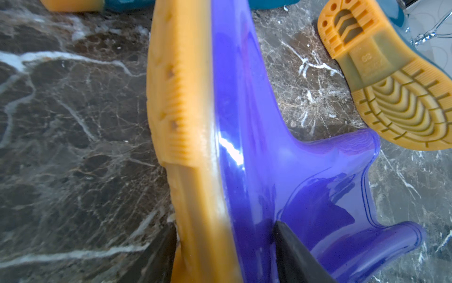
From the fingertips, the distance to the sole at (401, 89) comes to 278 mm.
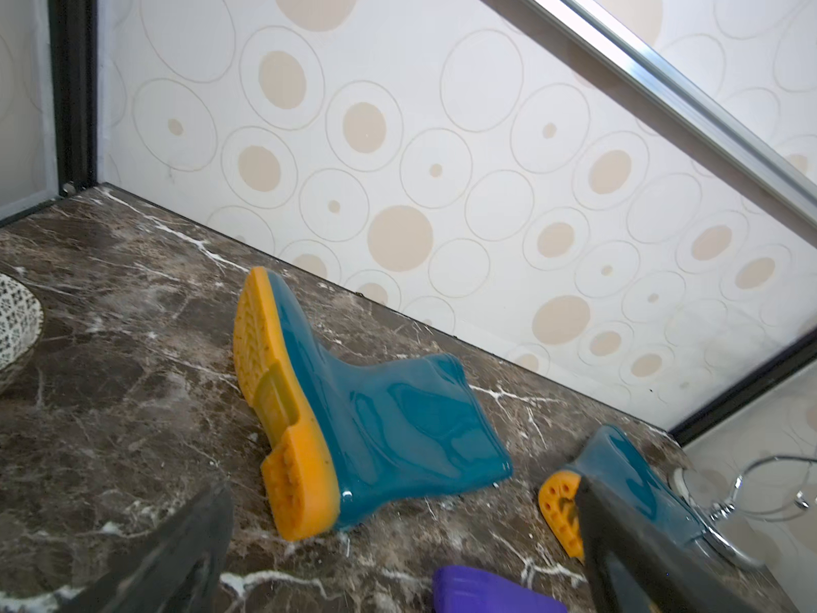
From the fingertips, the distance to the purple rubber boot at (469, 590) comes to 228 mm.
